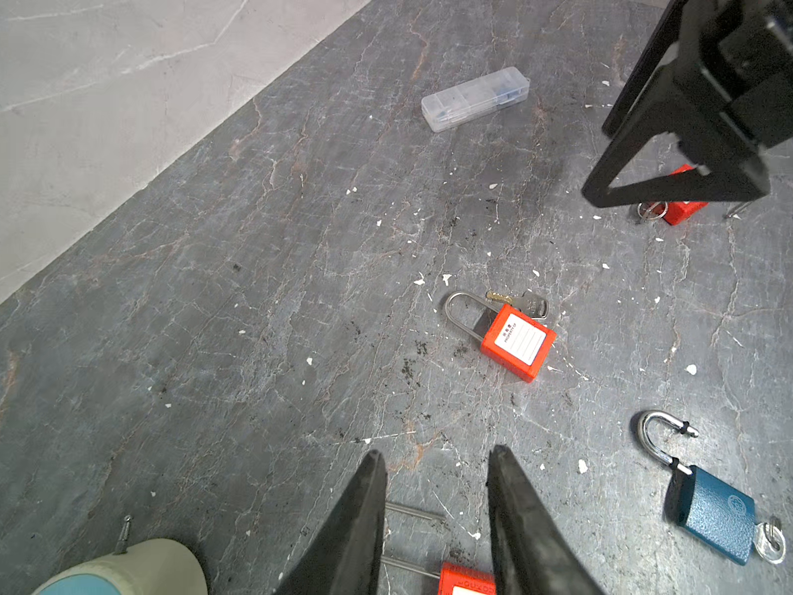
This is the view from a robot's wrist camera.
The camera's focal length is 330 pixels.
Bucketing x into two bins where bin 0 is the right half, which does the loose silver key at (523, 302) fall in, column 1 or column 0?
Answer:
column 0
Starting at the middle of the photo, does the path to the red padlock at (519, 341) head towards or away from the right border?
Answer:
towards
